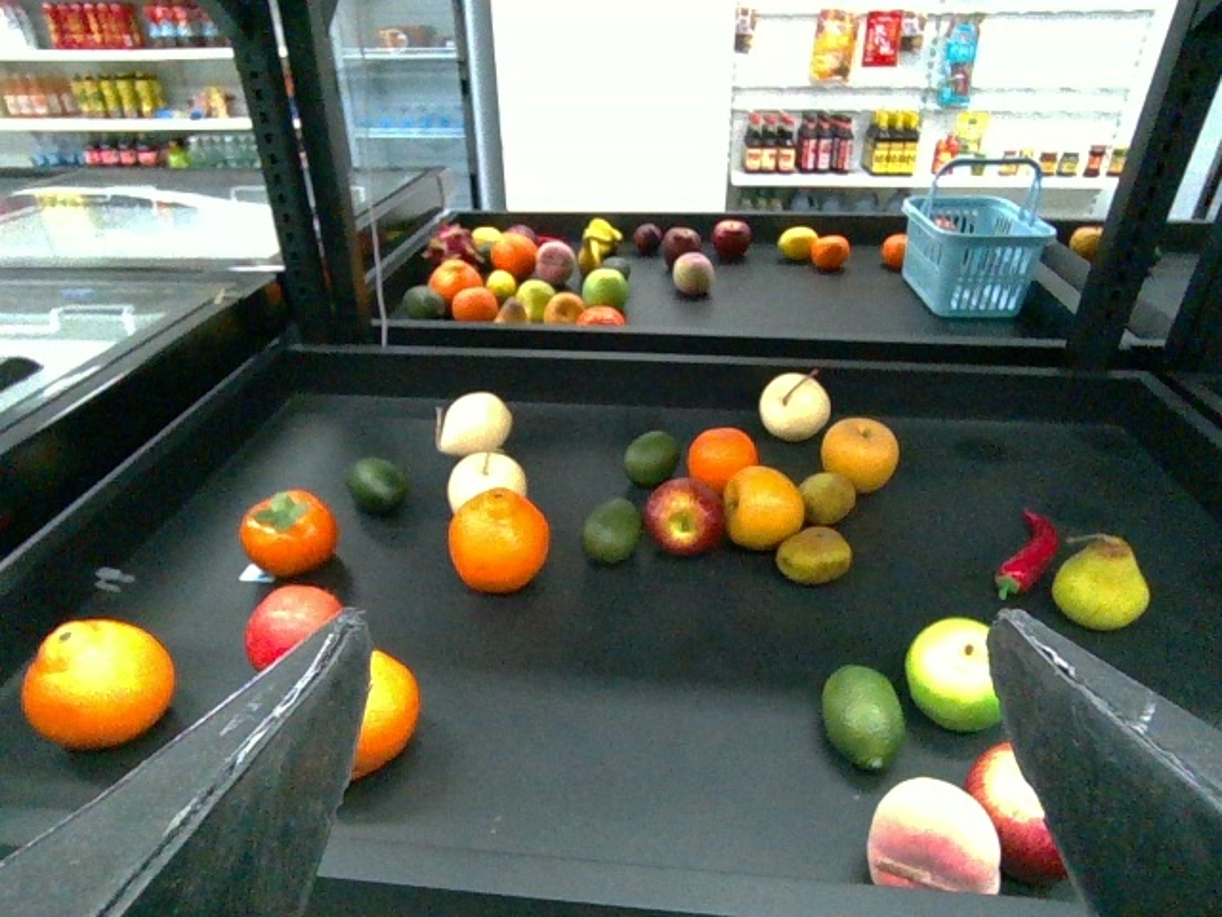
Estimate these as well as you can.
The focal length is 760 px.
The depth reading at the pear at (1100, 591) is 26.7 inches.
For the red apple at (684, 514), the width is 3.2 inches.
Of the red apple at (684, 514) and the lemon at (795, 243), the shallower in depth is the red apple.
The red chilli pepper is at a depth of 29.1 inches.
